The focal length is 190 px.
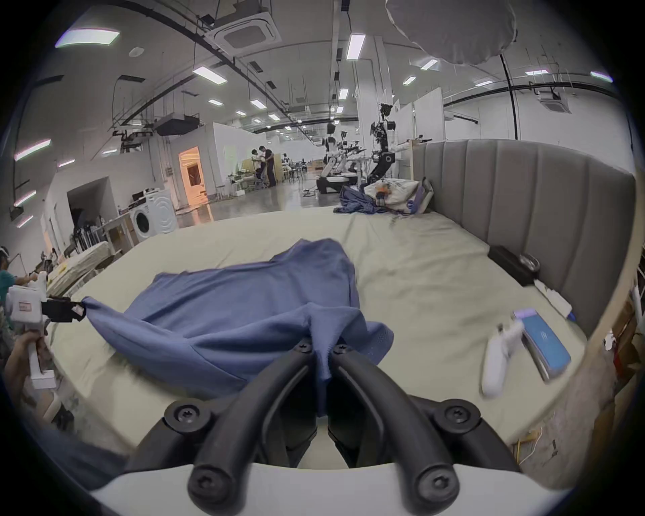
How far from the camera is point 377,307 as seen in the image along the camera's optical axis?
336mm

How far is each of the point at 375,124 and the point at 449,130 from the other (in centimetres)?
675.2

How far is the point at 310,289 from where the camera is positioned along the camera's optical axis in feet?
1.243

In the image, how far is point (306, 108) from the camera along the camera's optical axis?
229.00 inches

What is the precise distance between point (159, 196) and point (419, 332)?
138.07 inches

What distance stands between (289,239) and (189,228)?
0.866 meters

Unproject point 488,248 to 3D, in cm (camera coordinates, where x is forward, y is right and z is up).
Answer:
(45.9, 53.1, 3.1)

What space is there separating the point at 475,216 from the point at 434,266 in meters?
0.337

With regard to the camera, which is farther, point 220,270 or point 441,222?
point 441,222

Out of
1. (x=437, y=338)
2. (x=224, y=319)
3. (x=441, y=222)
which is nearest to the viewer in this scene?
(x=437, y=338)

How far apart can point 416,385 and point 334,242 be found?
0.388 m

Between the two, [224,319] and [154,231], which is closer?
[224,319]

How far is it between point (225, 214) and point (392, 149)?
345.0 centimetres

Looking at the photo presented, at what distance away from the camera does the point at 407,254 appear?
48.7 centimetres

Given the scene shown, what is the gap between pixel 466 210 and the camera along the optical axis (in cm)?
57.4

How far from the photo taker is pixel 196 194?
6.014m

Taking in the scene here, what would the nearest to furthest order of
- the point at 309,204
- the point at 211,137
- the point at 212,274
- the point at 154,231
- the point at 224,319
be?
the point at 224,319
the point at 212,274
the point at 154,231
the point at 309,204
the point at 211,137

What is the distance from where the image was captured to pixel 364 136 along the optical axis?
485.0 cm

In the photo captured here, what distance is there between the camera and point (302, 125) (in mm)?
5952

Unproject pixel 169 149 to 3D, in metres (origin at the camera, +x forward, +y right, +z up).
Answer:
(5.077, -6.002, 4.283)

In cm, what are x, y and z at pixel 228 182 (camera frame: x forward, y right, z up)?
(588.8, -332.1, 267.7)

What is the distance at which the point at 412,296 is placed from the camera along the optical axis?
346 millimetres

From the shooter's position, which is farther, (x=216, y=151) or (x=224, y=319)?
(x=216, y=151)
